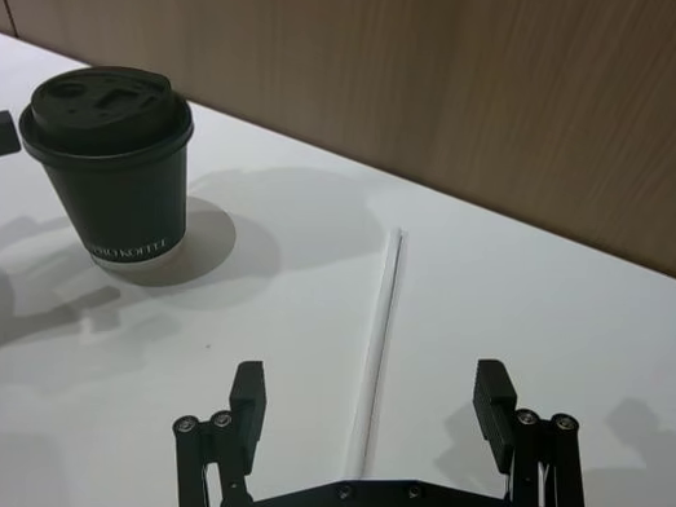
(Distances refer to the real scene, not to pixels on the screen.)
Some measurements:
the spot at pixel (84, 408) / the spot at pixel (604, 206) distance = 365 mm
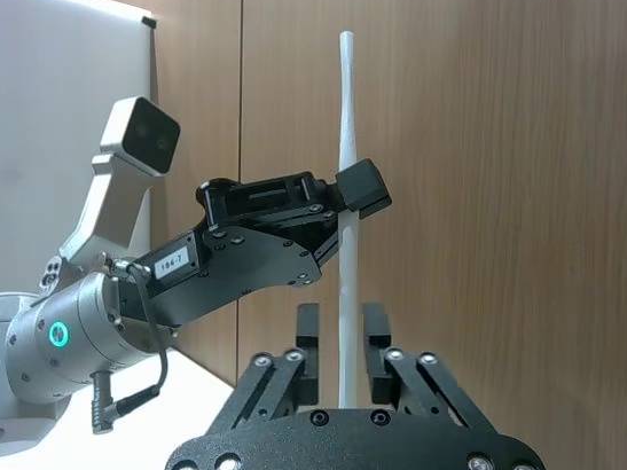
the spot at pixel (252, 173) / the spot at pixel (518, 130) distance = 387 mm
